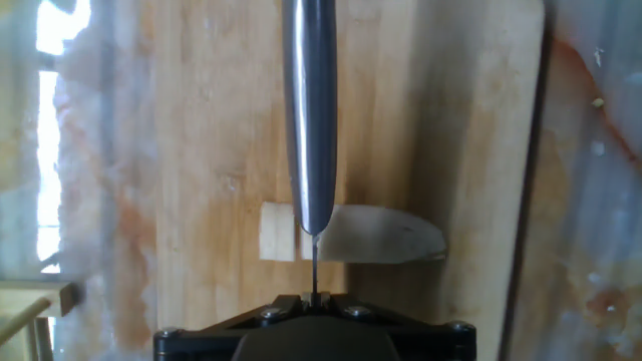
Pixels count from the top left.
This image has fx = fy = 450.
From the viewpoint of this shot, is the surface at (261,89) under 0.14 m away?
No.
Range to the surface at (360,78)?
27.8 cm.
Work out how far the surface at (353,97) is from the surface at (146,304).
20.8 cm.
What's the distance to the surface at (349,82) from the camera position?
27.9 cm.
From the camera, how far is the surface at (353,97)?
28.0 cm.
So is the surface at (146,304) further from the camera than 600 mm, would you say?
No.
